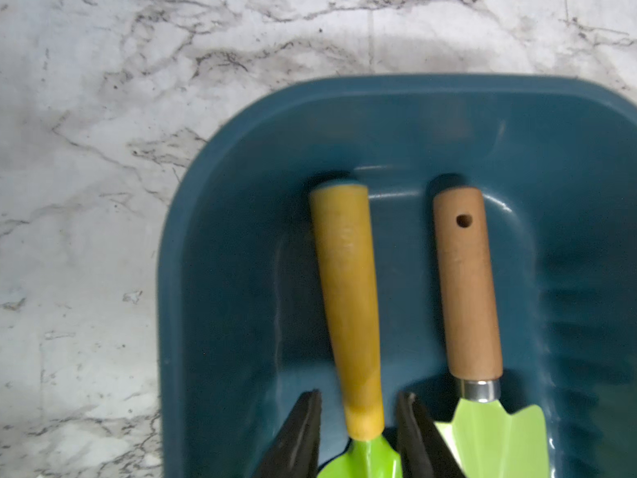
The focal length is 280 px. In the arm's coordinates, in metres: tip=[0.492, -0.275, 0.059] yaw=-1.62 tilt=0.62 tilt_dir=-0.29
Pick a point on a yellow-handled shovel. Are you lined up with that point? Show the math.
Yellow-handled shovel: at (347, 297)
Spot straight below the gripper: (348, 385)
Gap right in the image ≈ -0.001 m
Gap up in the image ≈ 0.034 m
Image right, in the arm's axes = (cos(yaw), sin(yaw)) = (cos(-1.62), sin(-1.62)) = (-0.049, -0.999)
Image up, in the arm's axes = (-sin(yaw), cos(yaw)) = (0.999, -0.049)
Move = gap right * image right + gap up * image up = -0.001 * (-0.049, -0.999) + 0.034 * (0.999, -0.049) = (0.034, -0.001) m
New position = tip + move = (0.492, -0.275) + (0.034, -0.001) = (0.526, -0.276) m
Distance to move = sqrt(0.034^2 + (-0.001)^2) = 0.034 m
Lined up (within 0.02 m)? 0.034 >= 0.02, so no
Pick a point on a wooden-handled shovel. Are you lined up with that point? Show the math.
Wooden-handled shovel: at (466, 288)
Spot straight below the gripper: (348, 385)
Gap right in the image ≈ 0.052 m
Gap up in the image ≈ 0.038 m
Image right, in the arm's axes = (cos(yaw), sin(yaw)) = (cos(-1.62), sin(-1.62)) = (-0.049, -0.999)
Image up, in the arm's axes = (-sin(yaw), cos(yaw)) = (0.999, -0.049)
Move = gap right * image right + gap up * image up = 0.052 * (-0.049, -0.999) + 0.038 * (0.999, -0.049) = (0.035, -0.054) m
New position = tip + move = (0.492, -0.275) + (0.035, -0.054) = (0.527, -0.329) m
Distance to move = sqrt(0.035^2 + (-0.054)^2) = 0.064 m
Lined up (within 0.02 m)? 0.064 >= 0.02, so no
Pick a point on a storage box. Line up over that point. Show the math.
Storage box: at (597, 169)
Spot straight below the gripper: (348, 385)
Gap right in the image ≈ 0.090 m
Gap up in the image ≈ 0.080 m
Image right, in the arm's axes = (cos(yaw), sin(yaw)) = (cos(-1.62), sin(-1.62)) = (-0.049, -0.999)
Image up, in the arm's axes = (-sin(yaw), cos(yaw)) = (0.999, -0.049)
Move = gap right * image right + gap up * image up = 0.090 * (-0.049, -0.999) + 0.080 * (0.999, -0.049) = (0.076, -0.094) m
New position = tip + move = (0.492, -0.275) + (0.076, -0.094) = (0.568, -0.369) m
Distance to move = sqrt(0.076^2 + (-0.094)^2) = 0.121 m
Lined up already (within 0.02 m)? 0.121 >= 0.02, so no
